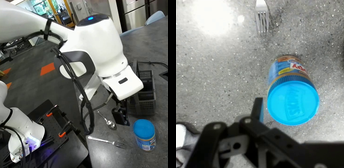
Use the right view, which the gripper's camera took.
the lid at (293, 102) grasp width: 2.7 inches
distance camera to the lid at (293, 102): 8.9 inches
